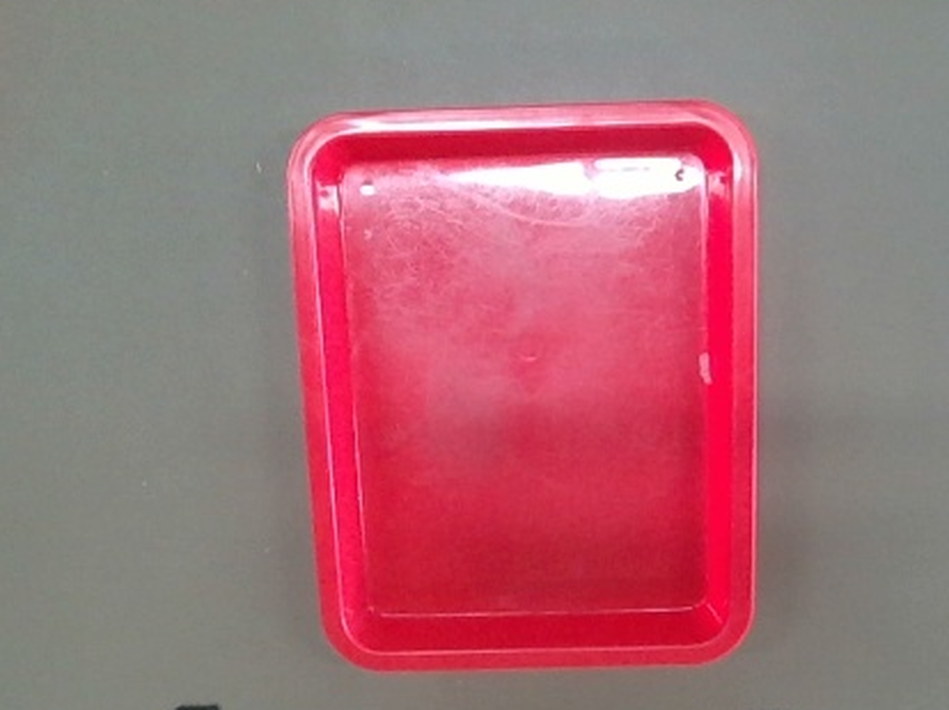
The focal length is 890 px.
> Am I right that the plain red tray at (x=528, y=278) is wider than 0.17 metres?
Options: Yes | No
Yes
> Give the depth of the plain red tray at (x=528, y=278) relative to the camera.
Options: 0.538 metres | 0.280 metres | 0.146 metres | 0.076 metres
0.538 metres
